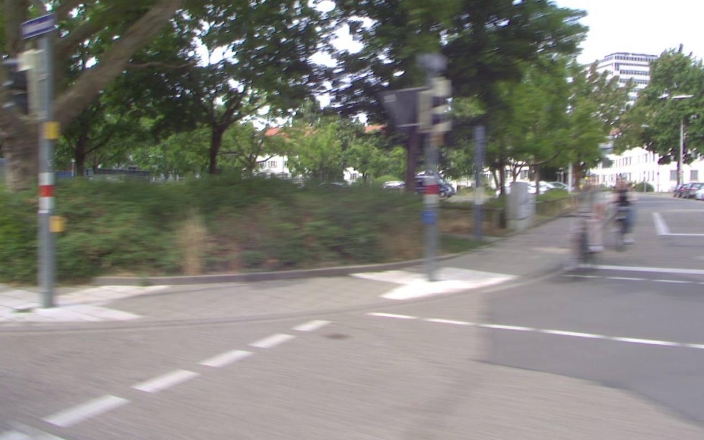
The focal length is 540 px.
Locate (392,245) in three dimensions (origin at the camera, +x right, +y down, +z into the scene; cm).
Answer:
(76, 45, 1011)

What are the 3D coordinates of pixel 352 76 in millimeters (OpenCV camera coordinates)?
(30, -4895, 18884)

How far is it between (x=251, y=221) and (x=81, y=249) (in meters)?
2.67

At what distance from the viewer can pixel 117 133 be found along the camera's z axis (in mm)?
27614

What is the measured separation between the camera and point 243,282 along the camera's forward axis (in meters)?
8.43

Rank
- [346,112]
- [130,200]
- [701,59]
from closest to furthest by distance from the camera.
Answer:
[130,200] < [346,112] < [701,59]

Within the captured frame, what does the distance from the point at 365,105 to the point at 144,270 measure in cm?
1037

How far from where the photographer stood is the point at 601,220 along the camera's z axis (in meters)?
9.73

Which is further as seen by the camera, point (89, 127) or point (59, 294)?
point (89, 127)

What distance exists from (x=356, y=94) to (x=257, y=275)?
11.6 metres

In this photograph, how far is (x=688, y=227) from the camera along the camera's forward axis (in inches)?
787

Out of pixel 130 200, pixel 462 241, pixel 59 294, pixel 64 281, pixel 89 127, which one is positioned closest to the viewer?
pixel 59 294

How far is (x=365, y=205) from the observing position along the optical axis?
10.0 metres

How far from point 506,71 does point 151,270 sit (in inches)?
535

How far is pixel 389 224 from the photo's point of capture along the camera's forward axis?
401 inches

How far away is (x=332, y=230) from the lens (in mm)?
9171

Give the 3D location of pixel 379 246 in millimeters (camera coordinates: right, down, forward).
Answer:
(485, 455, 9750)

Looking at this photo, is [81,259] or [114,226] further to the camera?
[114,226]

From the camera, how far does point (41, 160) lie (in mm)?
9239

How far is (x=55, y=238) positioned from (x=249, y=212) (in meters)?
3.85

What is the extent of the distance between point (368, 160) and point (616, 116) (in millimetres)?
20883

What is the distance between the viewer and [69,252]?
804 cm

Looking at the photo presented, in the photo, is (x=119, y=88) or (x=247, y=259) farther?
(x=119, y=88)
